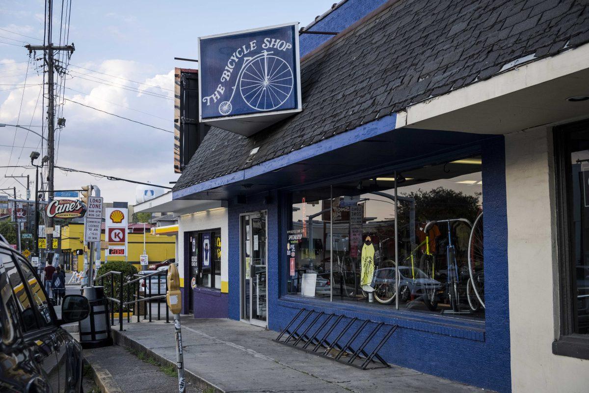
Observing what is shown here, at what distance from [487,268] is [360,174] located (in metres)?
3.05

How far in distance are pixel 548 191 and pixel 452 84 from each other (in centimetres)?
147

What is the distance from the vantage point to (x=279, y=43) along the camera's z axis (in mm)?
9906

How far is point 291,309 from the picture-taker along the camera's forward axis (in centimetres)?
1092

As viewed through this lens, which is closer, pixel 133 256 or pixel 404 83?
pixel 404 83

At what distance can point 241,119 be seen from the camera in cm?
1025

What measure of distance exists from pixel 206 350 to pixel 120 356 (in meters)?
1.70

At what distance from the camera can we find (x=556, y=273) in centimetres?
578

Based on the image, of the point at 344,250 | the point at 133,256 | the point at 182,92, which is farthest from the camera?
the point at 133,256

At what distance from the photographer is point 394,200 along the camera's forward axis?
8516 millimetres

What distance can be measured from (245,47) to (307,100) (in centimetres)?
161

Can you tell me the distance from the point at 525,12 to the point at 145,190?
34.7 m

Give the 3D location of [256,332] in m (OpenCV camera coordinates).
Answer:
(-0.73, 2.62, 11.44)

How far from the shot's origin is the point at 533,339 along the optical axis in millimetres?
5914

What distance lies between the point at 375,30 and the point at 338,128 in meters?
2.22

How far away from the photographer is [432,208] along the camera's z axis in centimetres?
793

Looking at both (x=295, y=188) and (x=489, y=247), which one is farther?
(x=295, y=188)

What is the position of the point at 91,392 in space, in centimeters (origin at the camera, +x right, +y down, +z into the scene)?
(-267, 258, 781)

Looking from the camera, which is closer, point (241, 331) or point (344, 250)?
point (344, 250)

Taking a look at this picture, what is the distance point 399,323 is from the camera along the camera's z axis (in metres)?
7.93

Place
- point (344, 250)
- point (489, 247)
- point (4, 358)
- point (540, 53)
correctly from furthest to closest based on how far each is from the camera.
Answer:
point (344, 250) → point (489, 247) → point (540, 53) → point (4, 358)

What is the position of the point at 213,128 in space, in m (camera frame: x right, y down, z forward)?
(-2.06, -1.72, 15.04)

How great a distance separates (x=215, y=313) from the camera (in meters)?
15.1
